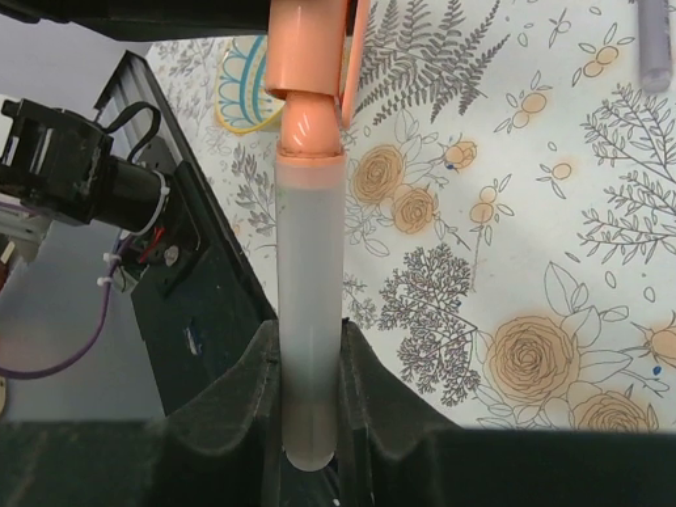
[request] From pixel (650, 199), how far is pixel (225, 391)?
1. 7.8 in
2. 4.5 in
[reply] 1
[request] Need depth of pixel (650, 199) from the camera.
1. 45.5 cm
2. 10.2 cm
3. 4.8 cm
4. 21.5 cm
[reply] 4
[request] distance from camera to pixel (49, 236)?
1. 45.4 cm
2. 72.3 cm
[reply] 2
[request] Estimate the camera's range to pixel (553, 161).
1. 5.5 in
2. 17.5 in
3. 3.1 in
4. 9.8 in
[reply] 4
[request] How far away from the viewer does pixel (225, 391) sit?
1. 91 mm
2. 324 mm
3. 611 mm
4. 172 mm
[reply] 1
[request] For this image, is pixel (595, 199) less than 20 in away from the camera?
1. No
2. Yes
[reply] 2
